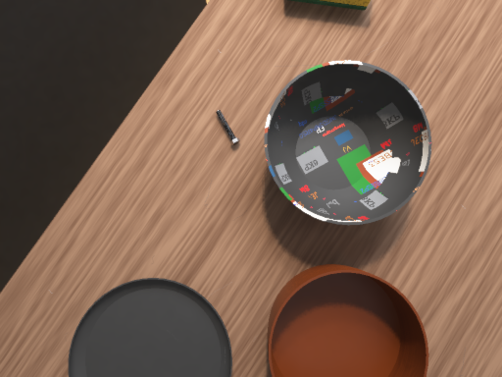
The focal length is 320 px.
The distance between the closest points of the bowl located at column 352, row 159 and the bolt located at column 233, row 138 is 4.3 cm.
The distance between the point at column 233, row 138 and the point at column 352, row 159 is 13.2 cm.
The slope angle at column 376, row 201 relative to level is 57°.
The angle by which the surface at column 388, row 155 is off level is 46°.
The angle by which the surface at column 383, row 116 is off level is 50°.
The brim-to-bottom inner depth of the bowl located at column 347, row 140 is 5.3 cm.
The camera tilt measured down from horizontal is 85°.
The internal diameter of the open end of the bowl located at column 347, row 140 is 15.0 cm.
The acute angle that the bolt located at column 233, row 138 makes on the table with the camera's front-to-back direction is 29°.
